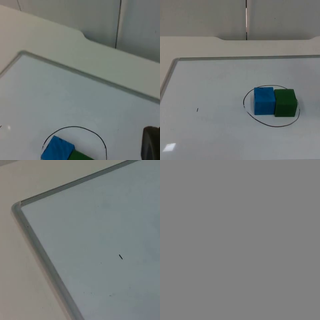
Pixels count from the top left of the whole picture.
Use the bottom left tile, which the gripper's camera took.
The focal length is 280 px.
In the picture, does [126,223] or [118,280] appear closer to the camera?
[118,280]

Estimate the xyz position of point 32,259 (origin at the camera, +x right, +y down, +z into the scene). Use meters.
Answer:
(-0.082, 0.034, 0.504)

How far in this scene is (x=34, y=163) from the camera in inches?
28.19

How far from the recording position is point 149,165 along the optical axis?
651 mm

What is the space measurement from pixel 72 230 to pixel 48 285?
0.12 meters

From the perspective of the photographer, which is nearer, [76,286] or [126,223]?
[76,286]

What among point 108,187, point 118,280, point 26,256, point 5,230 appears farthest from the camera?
point 108,187

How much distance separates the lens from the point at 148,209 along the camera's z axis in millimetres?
550

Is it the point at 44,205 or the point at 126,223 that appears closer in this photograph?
the point at 126,223

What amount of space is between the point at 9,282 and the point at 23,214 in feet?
0.54

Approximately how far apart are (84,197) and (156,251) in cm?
20.5

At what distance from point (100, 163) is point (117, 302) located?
15.07 inches

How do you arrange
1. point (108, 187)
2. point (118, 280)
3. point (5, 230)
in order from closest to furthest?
point (118, 280)
point (5, 230)
point (108, 187)

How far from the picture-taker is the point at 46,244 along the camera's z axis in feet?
1.71

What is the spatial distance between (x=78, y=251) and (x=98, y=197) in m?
0.15

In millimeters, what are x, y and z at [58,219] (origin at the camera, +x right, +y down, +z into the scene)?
(-42, -40, 565)

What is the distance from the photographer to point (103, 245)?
0.50 meters

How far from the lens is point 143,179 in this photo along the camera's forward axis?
619 mm

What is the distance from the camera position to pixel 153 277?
442 mm

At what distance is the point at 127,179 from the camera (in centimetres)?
62.6

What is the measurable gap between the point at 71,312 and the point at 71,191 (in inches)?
11.42

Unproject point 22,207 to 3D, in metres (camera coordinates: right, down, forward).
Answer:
(-0.116, -0.065, 0.602)

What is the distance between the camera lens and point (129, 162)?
2.194 ft
